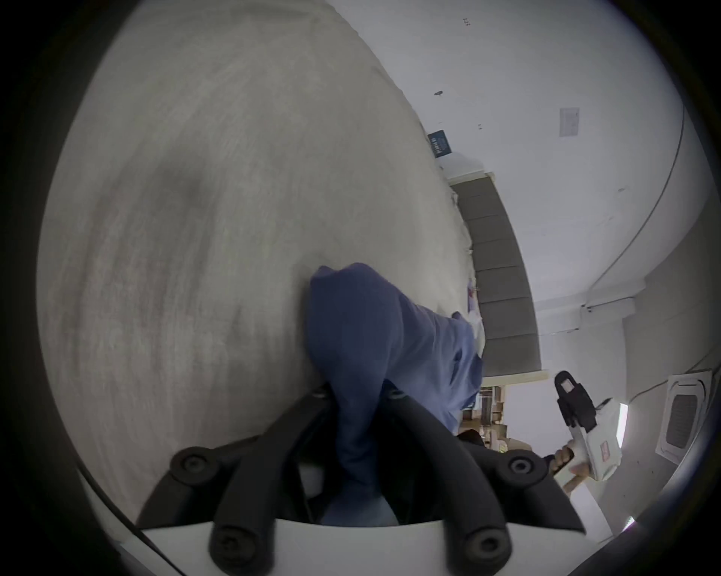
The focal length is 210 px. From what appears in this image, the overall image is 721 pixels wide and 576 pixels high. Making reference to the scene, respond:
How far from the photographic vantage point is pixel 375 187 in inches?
6.94

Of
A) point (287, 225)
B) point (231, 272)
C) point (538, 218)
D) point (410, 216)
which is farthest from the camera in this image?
point (538, 218)

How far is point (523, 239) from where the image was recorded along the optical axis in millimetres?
1711

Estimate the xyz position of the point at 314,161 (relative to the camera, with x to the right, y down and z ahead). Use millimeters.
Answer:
(-27, -73, 107)

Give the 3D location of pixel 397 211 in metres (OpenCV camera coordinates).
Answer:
(0.038, -0.083, 0.215)

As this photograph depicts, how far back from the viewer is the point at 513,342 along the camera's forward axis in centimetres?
72.2

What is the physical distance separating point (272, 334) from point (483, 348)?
90.5 centimetres

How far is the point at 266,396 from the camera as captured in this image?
0.07 m

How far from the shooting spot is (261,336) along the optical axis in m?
0.07

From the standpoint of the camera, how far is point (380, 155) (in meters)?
0.20

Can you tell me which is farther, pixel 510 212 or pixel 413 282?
pixel 510 212

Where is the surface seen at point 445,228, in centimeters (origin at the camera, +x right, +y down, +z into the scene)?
(23.4, -16.8, 54.5)

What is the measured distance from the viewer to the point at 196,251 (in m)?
0.05

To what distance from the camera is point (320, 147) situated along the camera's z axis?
11.2cm

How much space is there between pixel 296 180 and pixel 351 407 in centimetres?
10.9

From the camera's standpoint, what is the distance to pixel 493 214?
958mm

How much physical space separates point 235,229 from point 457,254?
700 mm

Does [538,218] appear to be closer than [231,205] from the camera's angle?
No

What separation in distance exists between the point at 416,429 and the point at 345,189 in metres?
0.14

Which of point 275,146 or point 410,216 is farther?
point 410,216

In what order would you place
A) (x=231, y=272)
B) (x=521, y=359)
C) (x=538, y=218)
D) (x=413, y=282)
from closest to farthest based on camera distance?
(x=231, y=272)
(x=413, y=282)
(x=521, y=359)
(x=538, y=218)

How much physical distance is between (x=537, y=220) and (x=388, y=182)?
80.38 inches
